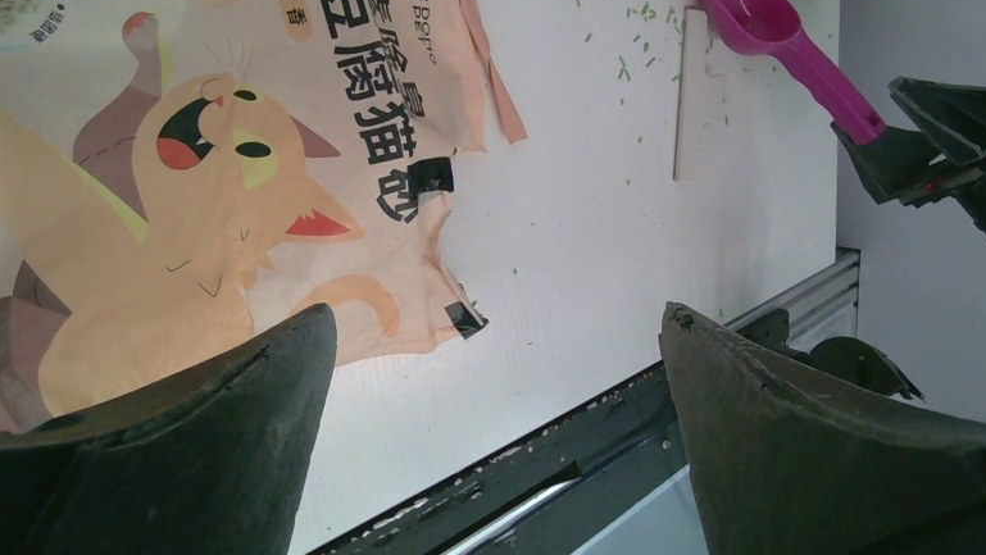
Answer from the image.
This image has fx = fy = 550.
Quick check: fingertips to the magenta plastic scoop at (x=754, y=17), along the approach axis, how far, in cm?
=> 37.4 centimetres
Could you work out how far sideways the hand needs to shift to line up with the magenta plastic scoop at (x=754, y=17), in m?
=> 0.220 metres right
